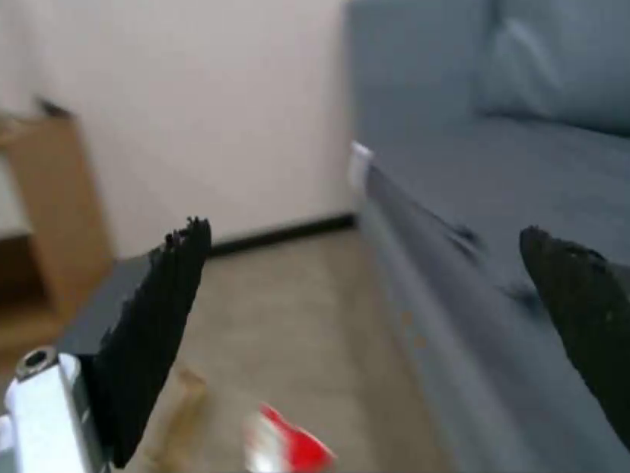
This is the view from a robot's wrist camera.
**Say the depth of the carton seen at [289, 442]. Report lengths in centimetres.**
66.3 centimetres or so.

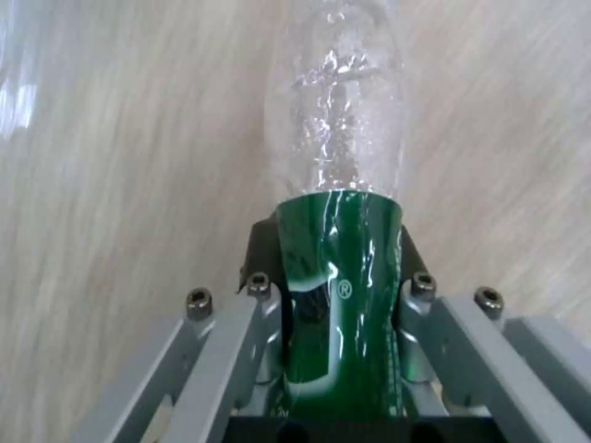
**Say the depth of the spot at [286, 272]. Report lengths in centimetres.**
9.9 centimetres or so.

